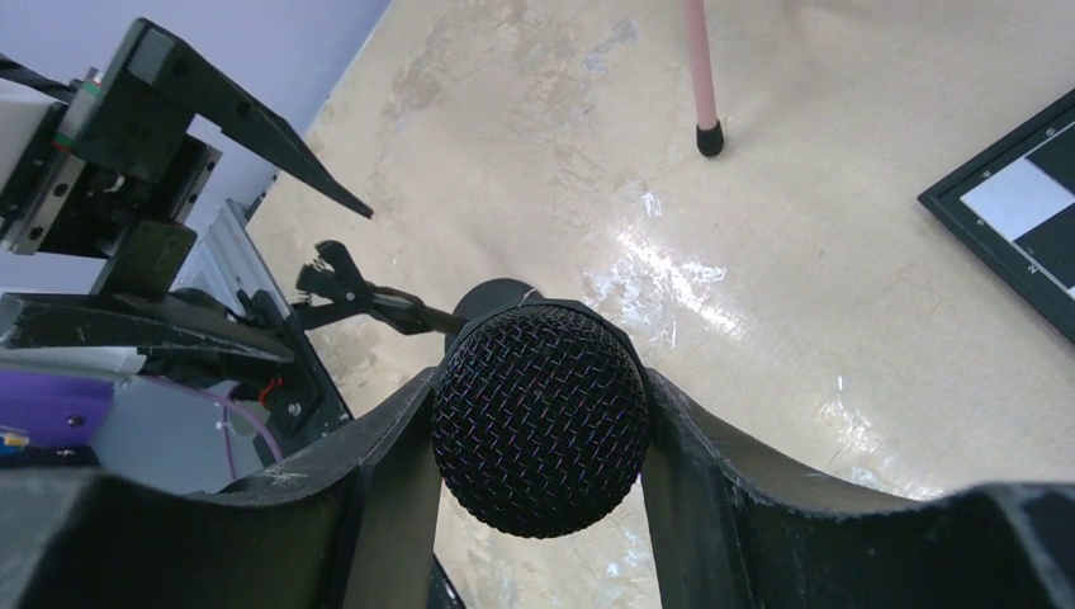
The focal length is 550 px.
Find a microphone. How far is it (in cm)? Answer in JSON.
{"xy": [543, 392], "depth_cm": 11.0}
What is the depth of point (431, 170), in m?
0.587
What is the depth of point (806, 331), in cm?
36.2
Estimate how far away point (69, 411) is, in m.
0.796
